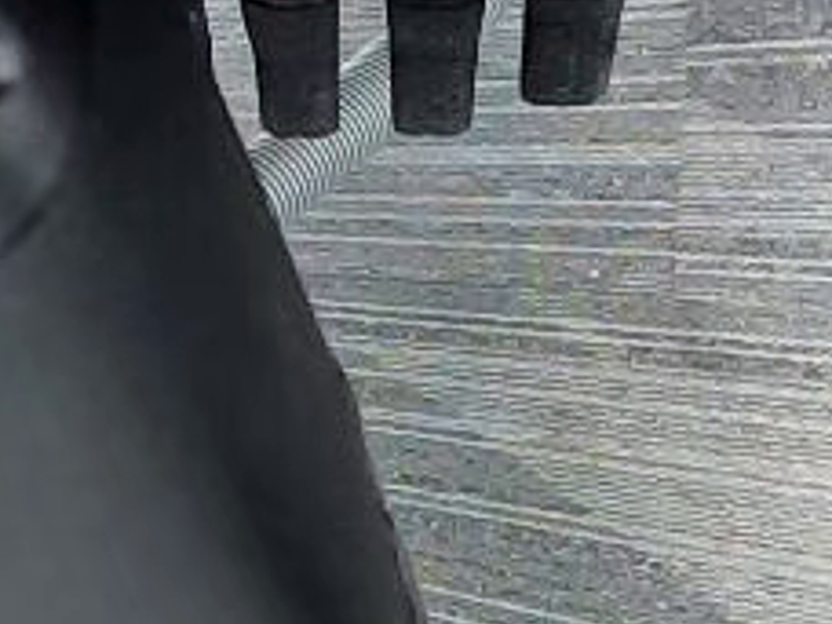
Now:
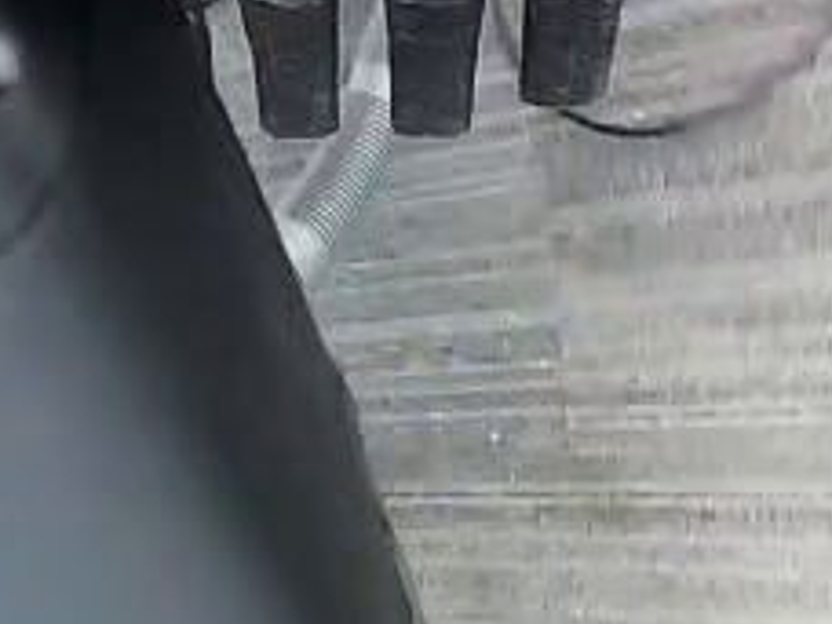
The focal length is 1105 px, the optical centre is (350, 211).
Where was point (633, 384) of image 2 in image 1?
[751, 234]
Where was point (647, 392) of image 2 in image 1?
[766, 242]
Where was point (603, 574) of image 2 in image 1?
[692, 418]
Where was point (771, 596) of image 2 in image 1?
out of view
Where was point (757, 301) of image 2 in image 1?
out of view
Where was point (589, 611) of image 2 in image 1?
[671, 452]
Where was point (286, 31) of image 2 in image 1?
on the gripper
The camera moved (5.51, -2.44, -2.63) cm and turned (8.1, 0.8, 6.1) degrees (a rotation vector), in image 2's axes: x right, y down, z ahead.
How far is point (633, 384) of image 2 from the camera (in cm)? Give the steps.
Match in image 1: (751, 234)
Lens distortion: small
Without the rotation = (751, 234) rotated by (-8.1, -0.8, -6.1) degrees = (746, 348)
Parallax in x = 746 - 633 = 113 px
Pixels from centre = 746 - 350 = 396 px
Depth = (focal length × move right - pixels from centre × move ahead) / parallax = (1105 × 5.51 - 396 × (-2.63)) / 113 = (6088.55 - (-1041.48)) / 113 = 7130.03 / 113 = 63.1 cm
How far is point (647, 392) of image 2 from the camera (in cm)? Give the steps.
Match in image 1: (766, 242)
Lens distortion: small
Without the rotation = (766, 242) rotated by (-8.1, -0.8, -6.1) degrees = (762, 355)
Parallax in x = 762 - 647 = 115 px
Pixels from centre = 762 - 350 = 412 px
Depth = (focal length × move right - pixels from centre × move ahead) / parallax = (1105 × 5.51 - 412 × (-2.63)) / 115 = (6088.55 - (-1083.56)) / 115 = 7172.11 / 115 = 62.4 cm
